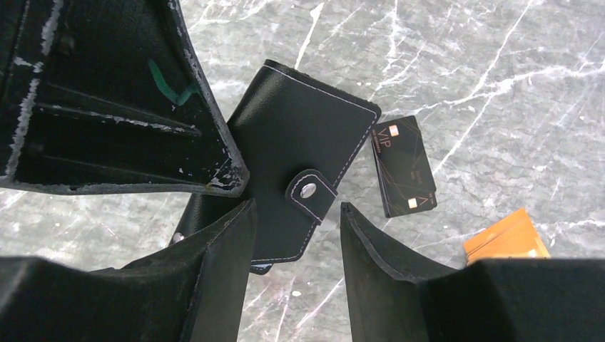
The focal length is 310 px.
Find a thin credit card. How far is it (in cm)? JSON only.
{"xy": [406, 181], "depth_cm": 32.5}
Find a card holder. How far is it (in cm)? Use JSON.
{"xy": [301, 124], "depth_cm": 13.9}
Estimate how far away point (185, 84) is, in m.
0.101
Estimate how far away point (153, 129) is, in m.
0.099
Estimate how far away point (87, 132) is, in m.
0.089
